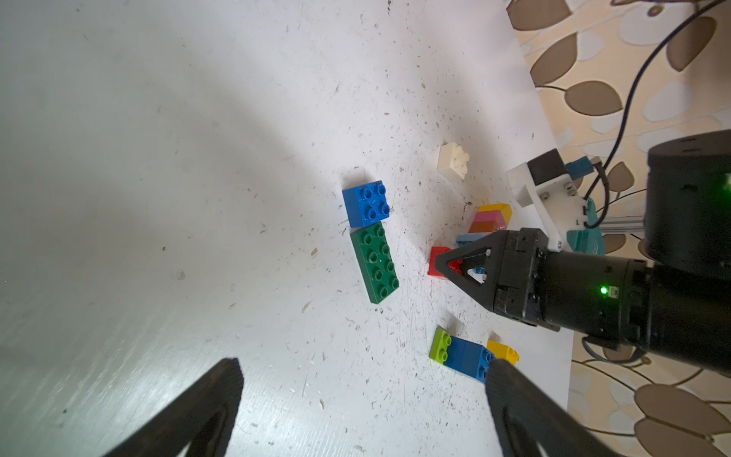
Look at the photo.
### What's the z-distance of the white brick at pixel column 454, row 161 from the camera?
About 0.296 m

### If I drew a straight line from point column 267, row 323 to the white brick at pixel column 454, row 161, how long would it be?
About 0.250 m

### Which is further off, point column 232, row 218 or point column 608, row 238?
Point column 608, row 238

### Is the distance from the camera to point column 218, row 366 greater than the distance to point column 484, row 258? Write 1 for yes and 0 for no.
0

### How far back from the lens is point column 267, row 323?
About 0.174 m

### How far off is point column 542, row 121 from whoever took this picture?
About 0.567 m

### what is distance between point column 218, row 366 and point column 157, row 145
About 0.122 m

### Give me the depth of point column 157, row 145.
About 0.141 m

